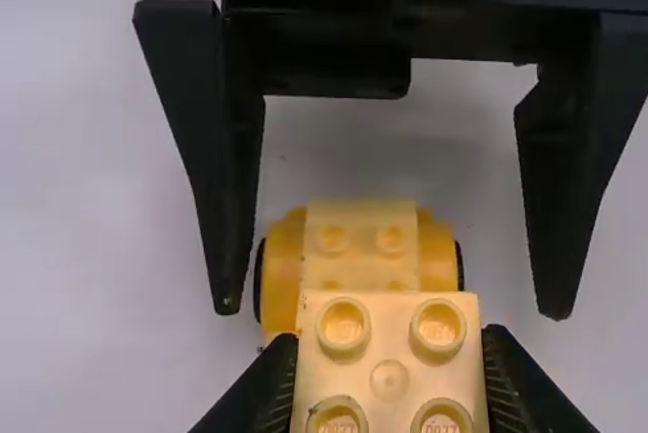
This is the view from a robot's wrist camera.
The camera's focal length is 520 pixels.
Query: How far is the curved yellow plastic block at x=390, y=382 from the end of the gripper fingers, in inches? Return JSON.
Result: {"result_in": 0.4}
